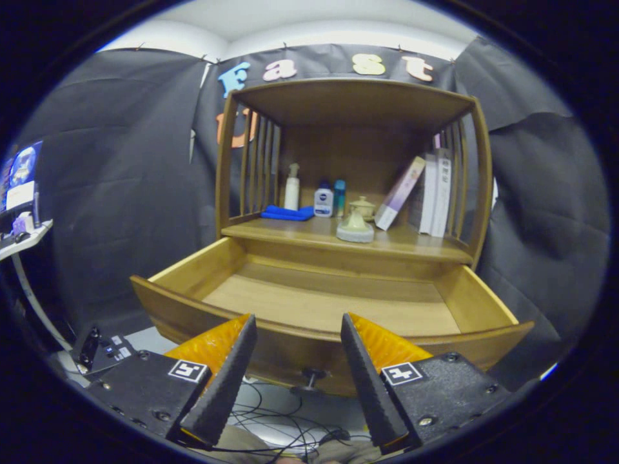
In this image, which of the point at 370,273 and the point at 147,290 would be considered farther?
the point at 370,273

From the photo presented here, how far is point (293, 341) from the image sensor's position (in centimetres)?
15.5

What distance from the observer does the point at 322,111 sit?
19.79 inches

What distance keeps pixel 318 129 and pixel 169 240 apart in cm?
108.7

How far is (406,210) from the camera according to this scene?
0.638 meters

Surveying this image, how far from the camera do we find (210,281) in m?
0.371

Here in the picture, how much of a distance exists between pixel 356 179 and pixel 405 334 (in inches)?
22.03

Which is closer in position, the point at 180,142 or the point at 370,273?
the point at 370,273

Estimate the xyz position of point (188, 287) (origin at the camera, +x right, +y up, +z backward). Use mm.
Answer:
(-210, -111, -304)

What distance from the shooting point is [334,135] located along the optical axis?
0.655 m

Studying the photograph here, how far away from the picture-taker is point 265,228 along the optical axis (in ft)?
1.582

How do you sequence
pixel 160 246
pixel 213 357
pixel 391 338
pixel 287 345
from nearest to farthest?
pixel 213 357 < pixel 391 338 < pixel 287 345 < pixel 160 246

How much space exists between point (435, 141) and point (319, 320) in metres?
0.676

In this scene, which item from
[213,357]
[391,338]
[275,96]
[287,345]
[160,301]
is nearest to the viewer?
[213,357]

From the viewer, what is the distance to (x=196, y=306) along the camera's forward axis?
0.176 m

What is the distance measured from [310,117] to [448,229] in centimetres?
55.3

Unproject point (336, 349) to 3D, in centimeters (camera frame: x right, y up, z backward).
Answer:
(2.3, -11.4, -14.8)

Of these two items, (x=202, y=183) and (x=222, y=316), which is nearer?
(x=222, y=316)

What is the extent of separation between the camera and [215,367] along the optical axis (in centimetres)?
7.0

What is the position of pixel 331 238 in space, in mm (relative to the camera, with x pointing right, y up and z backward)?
(45, -14, -421)

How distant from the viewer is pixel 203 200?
3.767ft

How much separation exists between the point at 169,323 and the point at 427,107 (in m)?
0.704

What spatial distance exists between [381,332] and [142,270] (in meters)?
1.310
